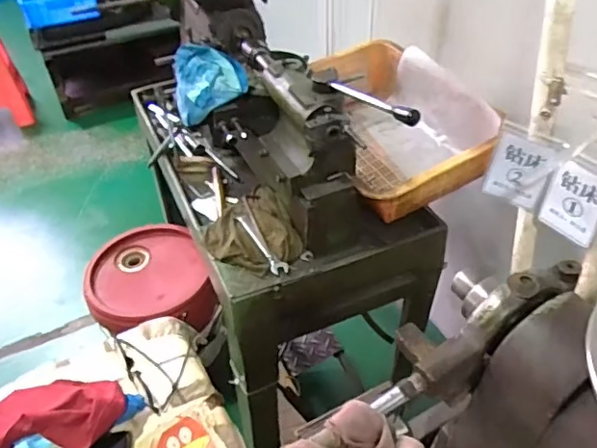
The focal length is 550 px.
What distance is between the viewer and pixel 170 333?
77.8cm

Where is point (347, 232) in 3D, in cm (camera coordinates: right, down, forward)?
(7.8, 1.4, 88.7)

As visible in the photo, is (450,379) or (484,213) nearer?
(450,379)

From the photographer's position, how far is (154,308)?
4.359ft

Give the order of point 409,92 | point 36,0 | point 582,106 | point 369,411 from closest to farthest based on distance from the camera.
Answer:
1. point 369,411
2. point 582,106
3. point 409,92
4. point 36,0

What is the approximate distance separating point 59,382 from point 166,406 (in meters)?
0.150

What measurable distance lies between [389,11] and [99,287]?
973mm

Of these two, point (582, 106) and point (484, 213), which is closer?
point (582, 106)

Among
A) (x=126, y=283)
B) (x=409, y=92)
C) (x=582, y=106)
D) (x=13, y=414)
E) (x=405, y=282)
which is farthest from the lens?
(x=126, y=283)

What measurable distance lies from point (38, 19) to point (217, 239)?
1848 mm

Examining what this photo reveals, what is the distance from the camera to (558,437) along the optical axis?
0.407 meters

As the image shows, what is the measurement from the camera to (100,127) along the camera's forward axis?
2.542 meters

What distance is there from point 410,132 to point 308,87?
0.345 metres

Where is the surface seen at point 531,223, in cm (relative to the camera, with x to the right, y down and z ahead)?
(27.4, -0.1, 64.9)

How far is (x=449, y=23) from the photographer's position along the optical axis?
114.0 cm

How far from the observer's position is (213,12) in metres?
0.947

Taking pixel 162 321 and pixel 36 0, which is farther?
pixel 36 0

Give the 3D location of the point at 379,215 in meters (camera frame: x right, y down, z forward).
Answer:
(0.133, -0.014, 0.898)

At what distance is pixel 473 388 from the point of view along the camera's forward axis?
0.472 m

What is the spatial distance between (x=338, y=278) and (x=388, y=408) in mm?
435

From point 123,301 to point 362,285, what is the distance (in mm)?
677

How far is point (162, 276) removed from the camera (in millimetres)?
1389

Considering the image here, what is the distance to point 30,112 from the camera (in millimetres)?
2586
